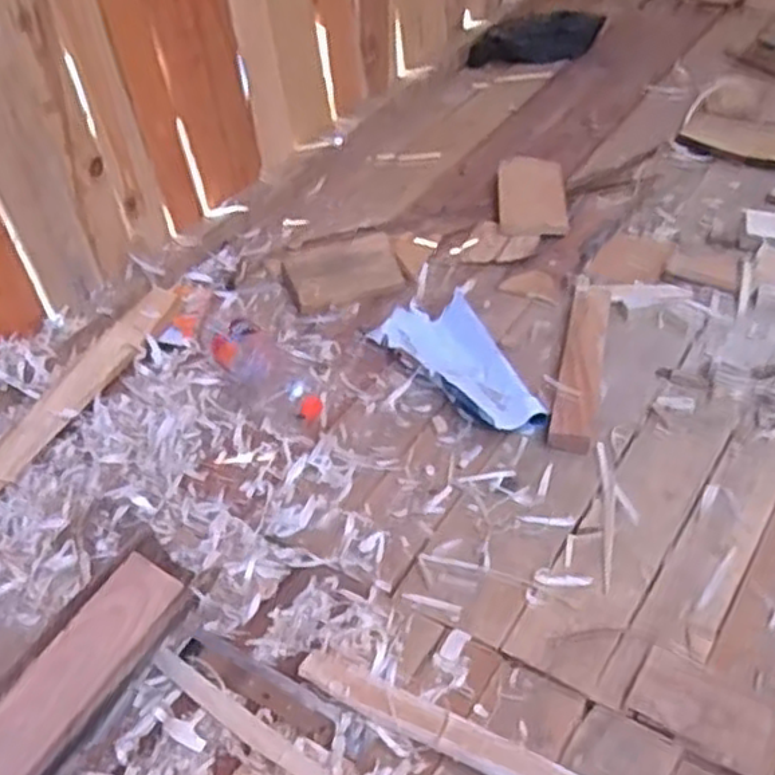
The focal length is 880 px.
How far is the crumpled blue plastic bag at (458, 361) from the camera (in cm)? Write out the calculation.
Opposite edges: (397, 307), (545, 420)
True size ≈ 22.8 cm
Apparent size = √((545 − 397)² + (420 − 307)²) = 186 px
Depth = focal length × true size / apparent size = 880 × 22.8 / 186 = 107.9 cm
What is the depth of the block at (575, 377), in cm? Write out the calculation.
Opposite edges: (595, 285), (569, 451)
True size ≈ 20.2 cm
Apparent size = √((595 − 569)² + (451 − 285)²) = 168 px
Depth = focal length × true size / apparent size = 880 × 20.2 / 168 = 105.8 cm
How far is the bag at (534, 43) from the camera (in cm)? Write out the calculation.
Opposite edges: (470, 44), (599, 34)
True size ≈ 24.8 cm
Apparent size = √((599 − 470)² + (44 − 34)²) = 129 px
Depth = focal length × true size / apparent size = 880 × 24.8 / 129 = 169.2 cm
